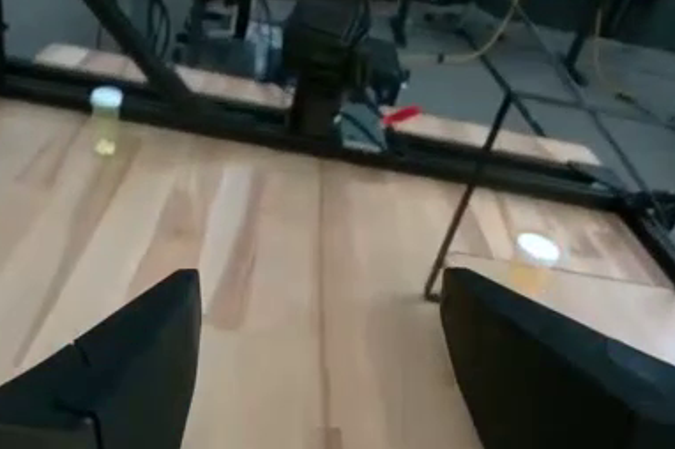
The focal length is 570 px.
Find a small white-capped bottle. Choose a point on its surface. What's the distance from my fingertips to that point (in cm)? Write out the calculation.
Where the fingertips would meet: at (340, 301), depth ~ 10.9 cm
Small white-capped bottle: at (105, 98), depth ~ 54.7 cm
Ahead = object depth - fingertip depth = 54.7 - 10.9 = 43.8 cm
Right of the fingertips ~ -18.4 cm
Down from the fingertips ~ -12.1 cm
Total distance = sqrt(ahead**2 + right**2 + down**2) = sqrt(43.8**2 + (-18.4)**2 + (-12.1)**2) = 49.0 cm
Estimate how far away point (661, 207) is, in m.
0.651
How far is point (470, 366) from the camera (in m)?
0.093
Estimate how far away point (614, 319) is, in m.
0.413
